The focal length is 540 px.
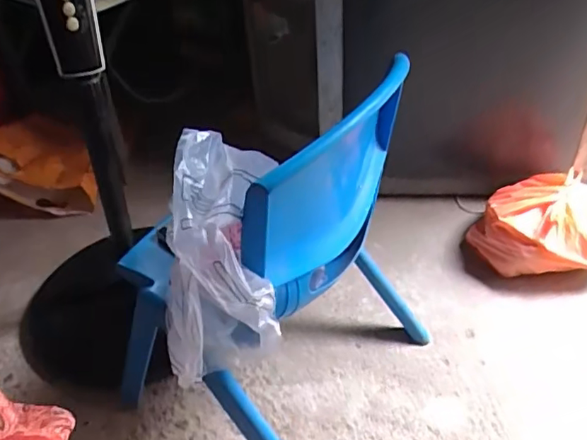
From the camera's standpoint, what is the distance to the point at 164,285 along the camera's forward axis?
70.2 cm

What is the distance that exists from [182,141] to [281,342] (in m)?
0.552

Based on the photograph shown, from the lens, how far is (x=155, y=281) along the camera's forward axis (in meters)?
0.705

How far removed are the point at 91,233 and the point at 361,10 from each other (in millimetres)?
846

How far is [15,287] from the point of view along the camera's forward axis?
120.3 cm

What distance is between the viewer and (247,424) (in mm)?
682

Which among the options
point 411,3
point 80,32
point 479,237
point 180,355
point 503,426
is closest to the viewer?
point 180,355

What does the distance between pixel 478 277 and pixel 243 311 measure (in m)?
0.723

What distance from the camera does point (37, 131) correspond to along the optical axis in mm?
1376

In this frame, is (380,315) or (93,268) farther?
(93,268)

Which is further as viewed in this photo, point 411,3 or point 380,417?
point 411,3

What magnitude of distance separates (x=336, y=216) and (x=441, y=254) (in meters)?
0.562

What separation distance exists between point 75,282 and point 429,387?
71.1cm

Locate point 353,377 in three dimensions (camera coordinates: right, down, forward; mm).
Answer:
(101, 262, 902)

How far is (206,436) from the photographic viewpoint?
843 millimetres

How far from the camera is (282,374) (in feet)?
3.010

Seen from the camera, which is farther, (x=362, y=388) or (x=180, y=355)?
(x=362, y=388)

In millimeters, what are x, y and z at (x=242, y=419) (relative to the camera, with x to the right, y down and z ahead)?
(-65, 252, 683)

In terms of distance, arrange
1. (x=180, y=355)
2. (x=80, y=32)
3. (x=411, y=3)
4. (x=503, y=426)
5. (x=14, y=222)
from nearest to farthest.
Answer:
(x=180, y=355), (x=80, y=32), (x=503, y=426), (x=411, y=3), (x=14, y=222)

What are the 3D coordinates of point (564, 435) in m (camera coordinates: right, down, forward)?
(0.400, 0.318, 0.802)

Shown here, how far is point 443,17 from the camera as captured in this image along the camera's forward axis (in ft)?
3.295

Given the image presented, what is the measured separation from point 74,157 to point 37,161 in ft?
0.377

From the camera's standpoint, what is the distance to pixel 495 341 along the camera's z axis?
0.934 metres
